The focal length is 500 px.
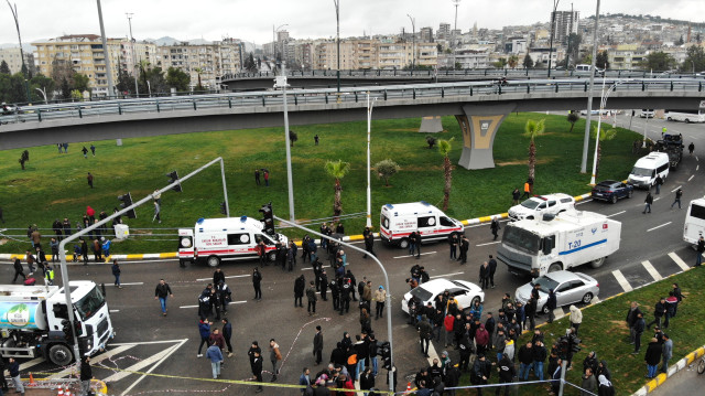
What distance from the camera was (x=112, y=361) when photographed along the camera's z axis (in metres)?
16.8

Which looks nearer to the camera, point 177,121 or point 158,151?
point 177,121

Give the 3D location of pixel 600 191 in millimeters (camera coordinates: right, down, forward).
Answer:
(16516, -439, 33531)

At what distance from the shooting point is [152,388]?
15.4m

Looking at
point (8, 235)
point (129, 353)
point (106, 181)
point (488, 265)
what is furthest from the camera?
point (106, 181)

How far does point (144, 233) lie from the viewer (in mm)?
28828

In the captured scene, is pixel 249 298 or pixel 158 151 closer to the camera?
pixel 249 298

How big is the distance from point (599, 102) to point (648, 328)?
3026 centimetres

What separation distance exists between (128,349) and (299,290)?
6396 millimetres

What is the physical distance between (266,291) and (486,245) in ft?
39.3

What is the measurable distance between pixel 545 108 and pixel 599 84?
7.08 m

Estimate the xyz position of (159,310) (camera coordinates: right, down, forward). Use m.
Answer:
(-7.82, 4.55, 20.41)

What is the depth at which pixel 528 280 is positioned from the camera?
22297 mm

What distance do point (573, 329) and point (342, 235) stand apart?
12731 millimetres

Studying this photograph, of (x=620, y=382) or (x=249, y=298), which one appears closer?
(x=620, y=382)

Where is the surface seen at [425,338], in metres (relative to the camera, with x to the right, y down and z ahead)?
(2.38, 4.55, 16.41)

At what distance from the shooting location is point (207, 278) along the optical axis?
76.3ft

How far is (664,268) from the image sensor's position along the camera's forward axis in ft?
75.9

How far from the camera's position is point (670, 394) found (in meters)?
14.6

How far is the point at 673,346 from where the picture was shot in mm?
16594

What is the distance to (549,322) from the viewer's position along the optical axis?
1855 cm

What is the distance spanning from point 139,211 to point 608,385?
2803 centimetres

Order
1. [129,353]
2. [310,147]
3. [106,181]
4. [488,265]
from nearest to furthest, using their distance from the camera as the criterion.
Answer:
[129,353], [488,265], [106,181], [310,147]
